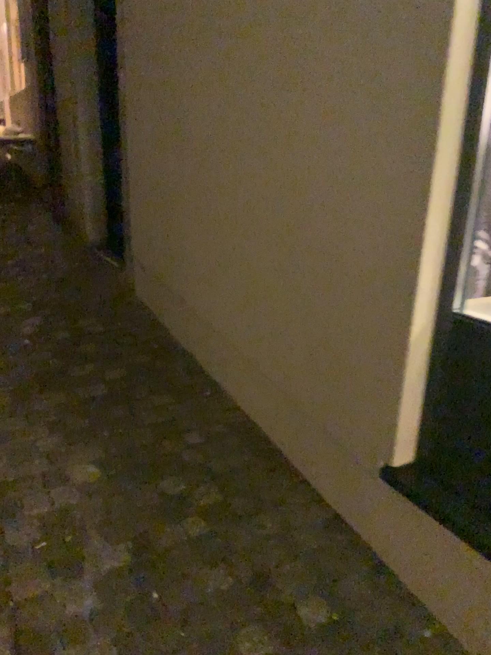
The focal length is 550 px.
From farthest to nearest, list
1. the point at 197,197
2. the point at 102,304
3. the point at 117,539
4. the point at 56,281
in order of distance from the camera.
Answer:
the point at 56,281 → the point at 102,304 → the point at 197,197 → the point at 117,539

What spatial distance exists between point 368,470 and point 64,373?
155 centimetres

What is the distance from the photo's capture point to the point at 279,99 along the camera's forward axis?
6.01 ft

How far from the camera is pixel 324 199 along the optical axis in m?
1.68

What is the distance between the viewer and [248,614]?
1.45m

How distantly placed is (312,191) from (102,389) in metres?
1.33

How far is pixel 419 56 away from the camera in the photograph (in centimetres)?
129

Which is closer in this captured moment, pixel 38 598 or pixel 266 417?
pixel 38 598

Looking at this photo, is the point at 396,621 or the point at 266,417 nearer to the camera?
the point at 396,621

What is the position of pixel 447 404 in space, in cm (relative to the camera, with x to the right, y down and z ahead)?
(52, 22, 142)

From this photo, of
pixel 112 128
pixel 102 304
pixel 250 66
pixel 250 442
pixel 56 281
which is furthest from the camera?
pixel 112 128

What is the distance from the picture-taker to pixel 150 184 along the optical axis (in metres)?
3.02

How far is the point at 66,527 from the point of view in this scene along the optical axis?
1.70 metres

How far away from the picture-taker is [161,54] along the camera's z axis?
2.68 meters

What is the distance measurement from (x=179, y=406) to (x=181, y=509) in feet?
2.04

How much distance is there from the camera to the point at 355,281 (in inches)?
62.9

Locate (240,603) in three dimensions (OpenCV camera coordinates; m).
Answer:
(-0.01, 0.76, 1.48)

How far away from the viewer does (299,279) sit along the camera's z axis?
186 cm

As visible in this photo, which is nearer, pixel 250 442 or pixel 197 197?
pixel 250 442

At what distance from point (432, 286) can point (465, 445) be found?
0.41m

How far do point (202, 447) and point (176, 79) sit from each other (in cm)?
167

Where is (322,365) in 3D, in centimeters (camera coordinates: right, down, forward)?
(25, 15, 179)

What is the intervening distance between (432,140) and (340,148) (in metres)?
0.35
